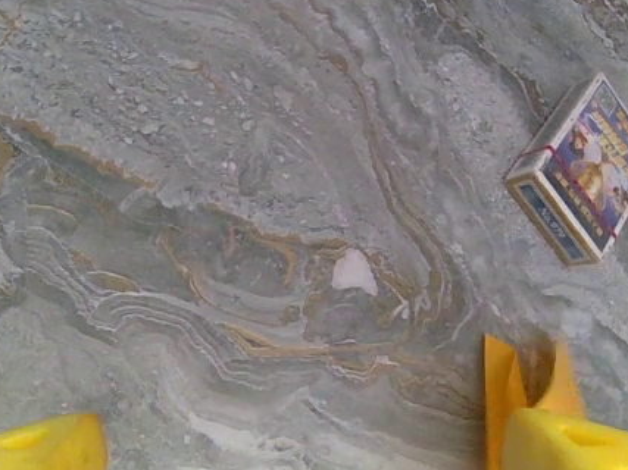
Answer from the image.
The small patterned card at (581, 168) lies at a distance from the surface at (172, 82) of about 0.200 metres.
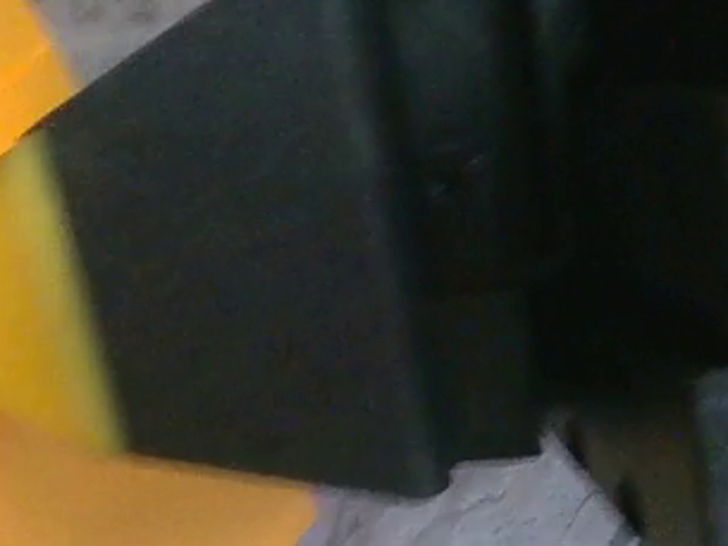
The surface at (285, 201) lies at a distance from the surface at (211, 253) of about 0.009 metres.
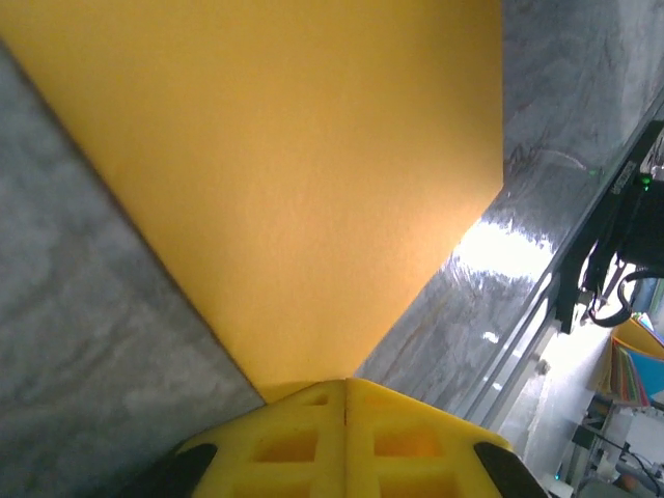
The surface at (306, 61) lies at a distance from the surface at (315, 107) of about 0.007 metres.
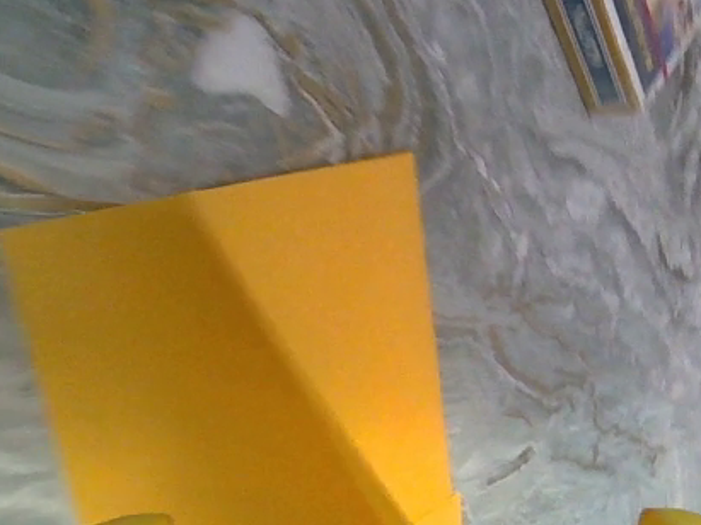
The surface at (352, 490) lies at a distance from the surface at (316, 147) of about 0.085 metres.
